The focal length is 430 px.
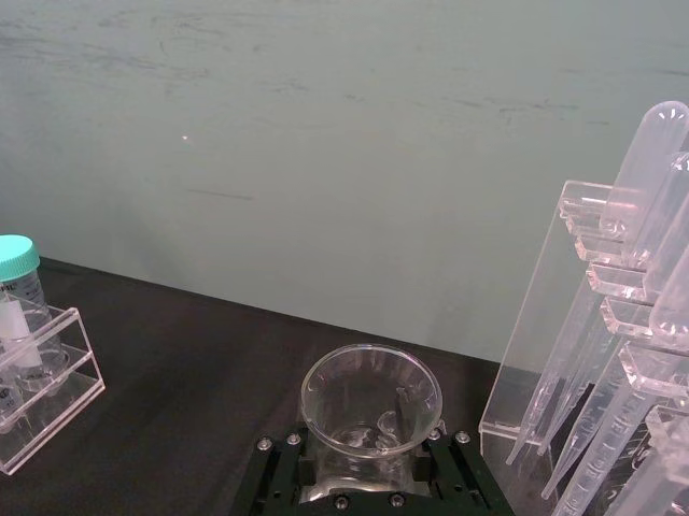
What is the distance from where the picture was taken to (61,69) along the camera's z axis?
2.089ft

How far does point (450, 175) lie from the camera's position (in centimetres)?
55.1

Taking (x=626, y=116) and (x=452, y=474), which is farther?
(x=626, y=116)

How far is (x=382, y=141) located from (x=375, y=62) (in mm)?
96

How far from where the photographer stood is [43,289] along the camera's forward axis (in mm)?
401

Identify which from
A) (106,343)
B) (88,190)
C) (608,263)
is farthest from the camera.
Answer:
(88,190)

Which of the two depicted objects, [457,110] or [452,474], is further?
[457,110]

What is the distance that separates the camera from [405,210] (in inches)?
23.52

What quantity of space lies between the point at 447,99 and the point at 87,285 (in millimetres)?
441

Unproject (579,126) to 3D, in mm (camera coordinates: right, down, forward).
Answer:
(268, -151, 475)

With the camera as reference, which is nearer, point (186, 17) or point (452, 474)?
point (452, 474)

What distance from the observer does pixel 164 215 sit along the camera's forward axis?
28.66 inches

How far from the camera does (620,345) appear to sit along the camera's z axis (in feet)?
0.424

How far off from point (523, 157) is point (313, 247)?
0.332 metres

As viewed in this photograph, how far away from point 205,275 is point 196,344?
0.445 m

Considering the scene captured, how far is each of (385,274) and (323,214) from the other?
136 millimetres

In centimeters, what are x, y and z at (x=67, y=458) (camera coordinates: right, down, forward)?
(-17.3, 12.6, 26.4)

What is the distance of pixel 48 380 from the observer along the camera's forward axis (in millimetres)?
271

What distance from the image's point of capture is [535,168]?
51.3 centimetres

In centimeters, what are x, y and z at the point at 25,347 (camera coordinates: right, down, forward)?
(-18.8, 5.3, 24.9)

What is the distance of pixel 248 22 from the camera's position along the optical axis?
1.726 ft

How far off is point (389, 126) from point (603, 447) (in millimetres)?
460

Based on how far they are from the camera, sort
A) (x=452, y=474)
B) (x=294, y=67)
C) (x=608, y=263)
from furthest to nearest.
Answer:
(x=294, y=67) → (x=608, y=263) → (x=452, y=474)
